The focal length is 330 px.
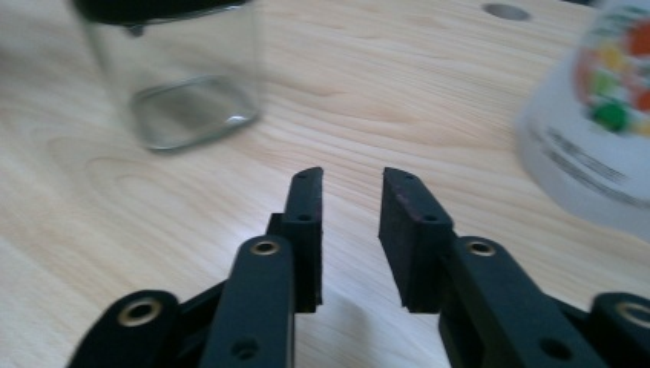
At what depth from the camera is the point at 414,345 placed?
0.116 m

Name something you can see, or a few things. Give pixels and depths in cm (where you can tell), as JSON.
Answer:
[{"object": "jar", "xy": [184, 85]}, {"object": "pouch", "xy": [595, 131], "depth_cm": 14.0}]

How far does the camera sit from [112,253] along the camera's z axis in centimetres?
13.2

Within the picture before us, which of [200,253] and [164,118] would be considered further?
[164,118]

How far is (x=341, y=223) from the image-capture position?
0.149 meters

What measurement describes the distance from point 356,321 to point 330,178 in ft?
0.234

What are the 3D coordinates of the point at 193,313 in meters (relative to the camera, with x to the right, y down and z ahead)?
(-0.025, 0.025, 0.063)

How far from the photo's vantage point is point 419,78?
243 mm

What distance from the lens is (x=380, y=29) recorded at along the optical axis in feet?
0.979

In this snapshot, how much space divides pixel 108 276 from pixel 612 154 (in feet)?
0.680

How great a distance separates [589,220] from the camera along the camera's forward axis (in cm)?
15.8

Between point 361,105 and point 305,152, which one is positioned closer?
point 305,152

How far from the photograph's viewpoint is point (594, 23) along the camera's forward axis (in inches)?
5.46

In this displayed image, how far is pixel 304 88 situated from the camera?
0.732 feet

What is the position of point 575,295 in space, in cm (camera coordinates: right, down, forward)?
(10.1, 4.5, 13.2)

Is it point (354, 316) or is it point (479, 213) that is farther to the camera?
point (479, 213)

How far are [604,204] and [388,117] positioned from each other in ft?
0.379

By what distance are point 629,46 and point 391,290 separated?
126mm
